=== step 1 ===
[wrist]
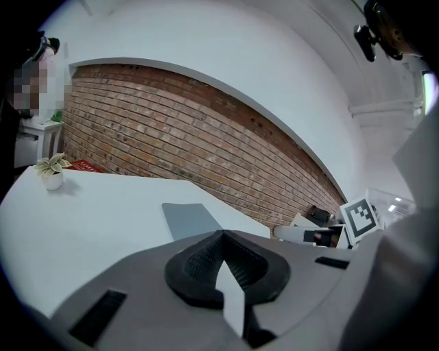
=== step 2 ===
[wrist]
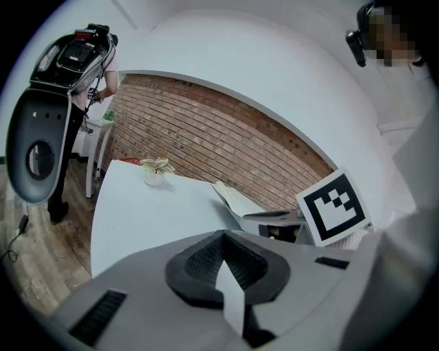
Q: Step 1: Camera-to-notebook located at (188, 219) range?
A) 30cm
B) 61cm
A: A
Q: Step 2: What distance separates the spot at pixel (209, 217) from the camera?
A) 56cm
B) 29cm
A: B
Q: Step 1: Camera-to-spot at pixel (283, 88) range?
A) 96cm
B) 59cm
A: B
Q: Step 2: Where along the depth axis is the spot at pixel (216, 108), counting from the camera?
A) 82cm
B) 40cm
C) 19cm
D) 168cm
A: A
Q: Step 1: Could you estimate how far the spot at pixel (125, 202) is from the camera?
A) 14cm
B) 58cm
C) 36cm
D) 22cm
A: D
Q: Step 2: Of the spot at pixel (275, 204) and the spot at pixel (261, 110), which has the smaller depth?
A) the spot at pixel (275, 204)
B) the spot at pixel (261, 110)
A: B
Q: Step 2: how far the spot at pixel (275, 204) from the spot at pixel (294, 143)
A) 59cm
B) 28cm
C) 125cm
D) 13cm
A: A
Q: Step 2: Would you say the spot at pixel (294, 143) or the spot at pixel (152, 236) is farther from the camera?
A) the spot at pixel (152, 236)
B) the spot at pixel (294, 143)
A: B
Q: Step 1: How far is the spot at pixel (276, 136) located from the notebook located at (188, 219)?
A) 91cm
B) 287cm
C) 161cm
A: A
